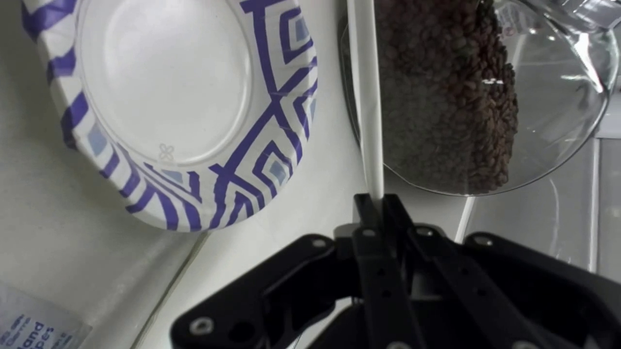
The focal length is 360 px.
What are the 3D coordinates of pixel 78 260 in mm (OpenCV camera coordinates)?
(-96, 34, 146)

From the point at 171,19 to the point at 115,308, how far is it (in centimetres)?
13.7

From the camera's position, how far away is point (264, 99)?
0.729 feet

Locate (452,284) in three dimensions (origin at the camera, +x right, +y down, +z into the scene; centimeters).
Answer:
(3.6, 2.8, 9.3)

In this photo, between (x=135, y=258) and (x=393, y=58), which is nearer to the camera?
(x=135, y=258)

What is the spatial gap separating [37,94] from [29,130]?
0.043ft

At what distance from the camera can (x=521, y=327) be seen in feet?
0.245

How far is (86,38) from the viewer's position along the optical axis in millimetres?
141

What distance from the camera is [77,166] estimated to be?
143 mm

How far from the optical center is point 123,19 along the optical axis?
0.151 meters

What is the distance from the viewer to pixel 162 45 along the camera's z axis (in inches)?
6.57

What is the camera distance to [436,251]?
4.46 inches

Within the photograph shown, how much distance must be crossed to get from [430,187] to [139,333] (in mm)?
273

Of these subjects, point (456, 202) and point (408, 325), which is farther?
point (456, 202)

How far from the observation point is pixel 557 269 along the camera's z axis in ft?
0.343

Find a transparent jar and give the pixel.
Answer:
[557,121]

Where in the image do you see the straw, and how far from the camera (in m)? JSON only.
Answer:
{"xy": [370, 97], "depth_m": 0.149}

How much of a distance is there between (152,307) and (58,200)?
7.0 cm

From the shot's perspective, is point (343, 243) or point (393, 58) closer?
point (343, 243)
